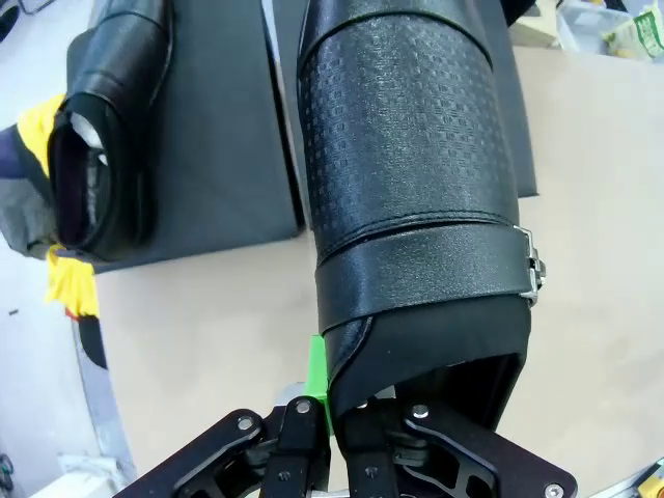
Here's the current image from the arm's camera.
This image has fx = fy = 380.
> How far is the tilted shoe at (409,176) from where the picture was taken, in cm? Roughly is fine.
10 centimeters
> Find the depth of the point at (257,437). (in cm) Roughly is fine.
10 centimeters
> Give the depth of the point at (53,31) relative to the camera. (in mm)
1426 millimeters
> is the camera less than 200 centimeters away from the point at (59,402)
yep
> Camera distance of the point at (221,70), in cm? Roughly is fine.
29 centimeters
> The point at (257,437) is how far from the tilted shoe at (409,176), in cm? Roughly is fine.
8 centimeters
